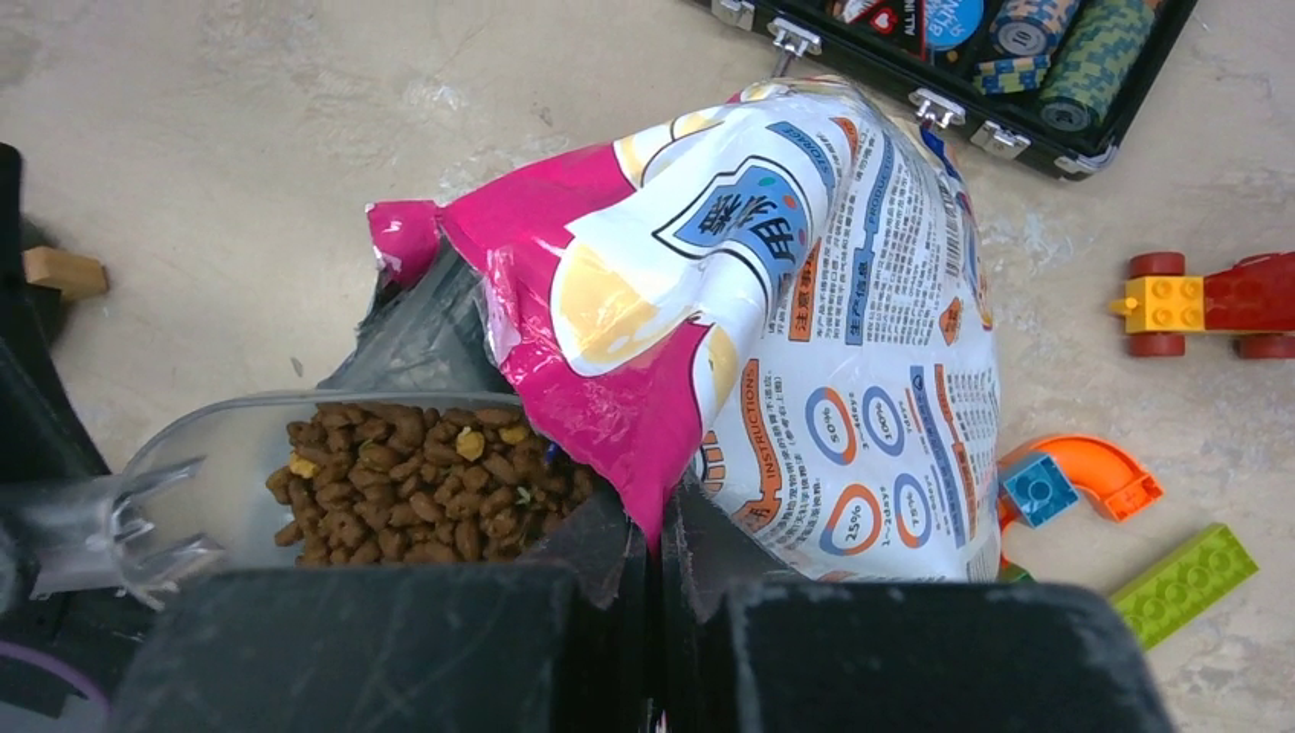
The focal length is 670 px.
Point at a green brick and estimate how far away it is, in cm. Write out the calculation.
Position in the image: (1184, 581)
Edges: (1164, 557), (1203, 611)
Apparent size = sqrt((1203 - 1164)^2 + (611 - 557)^2) = 67 px
True size: about 3.8 cm
Depth = focal length * true size / apparent size = 670 * 3.8 / 67 = 38.0 cm
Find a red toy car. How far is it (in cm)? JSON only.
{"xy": [1207, 298], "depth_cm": 37.6}
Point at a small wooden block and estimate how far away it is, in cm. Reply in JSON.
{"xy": [64, 272], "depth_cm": 42.3}
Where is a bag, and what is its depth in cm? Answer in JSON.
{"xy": [855, 306], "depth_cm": 17.6}
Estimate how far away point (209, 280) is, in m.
0.453
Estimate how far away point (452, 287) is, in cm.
15.6
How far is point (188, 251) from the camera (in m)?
0.454
